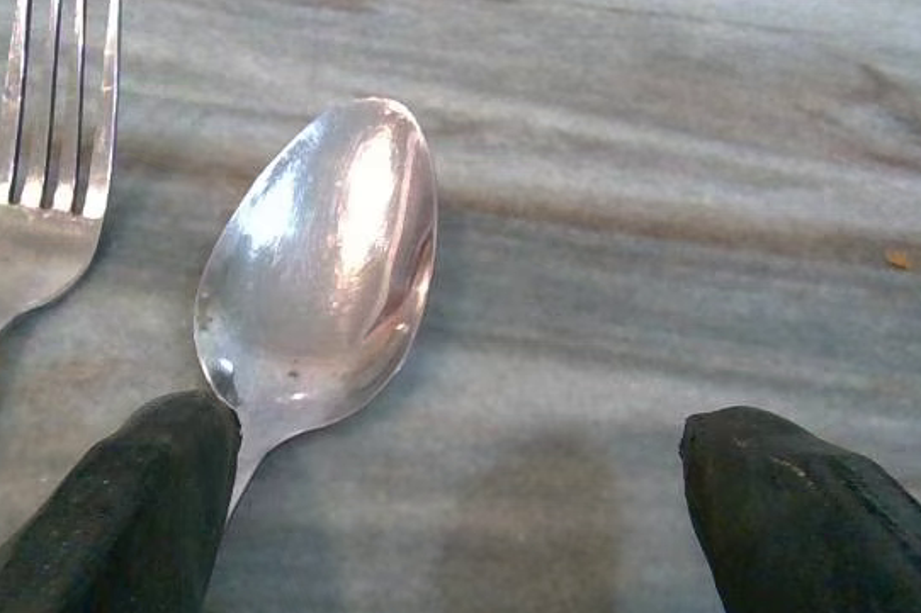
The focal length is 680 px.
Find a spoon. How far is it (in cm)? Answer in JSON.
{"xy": [320, 269], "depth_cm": 11.4}
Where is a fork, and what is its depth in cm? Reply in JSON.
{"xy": [24, 213], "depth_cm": 12.6}
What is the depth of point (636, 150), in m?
0.162
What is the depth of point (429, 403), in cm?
12.0
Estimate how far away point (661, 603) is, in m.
0.107
